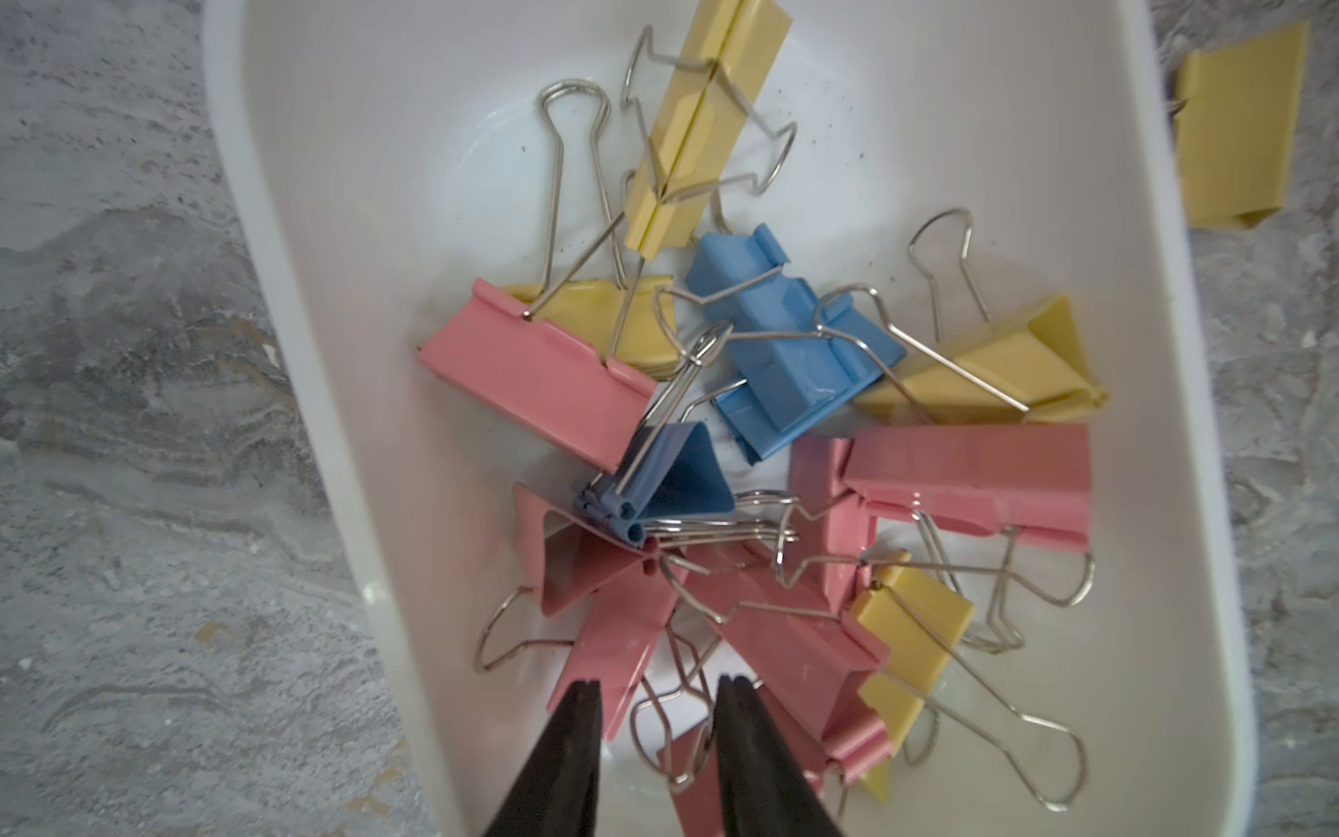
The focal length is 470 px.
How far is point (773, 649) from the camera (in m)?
0.124
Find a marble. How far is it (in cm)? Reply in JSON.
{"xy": [197, 710], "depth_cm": 14.0}
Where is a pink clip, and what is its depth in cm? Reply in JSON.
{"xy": [513, 361], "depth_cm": 11.2}
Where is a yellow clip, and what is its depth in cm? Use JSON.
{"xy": [1025, 353], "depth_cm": 11.0}
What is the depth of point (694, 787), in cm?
13.3
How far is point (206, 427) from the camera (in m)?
0.135
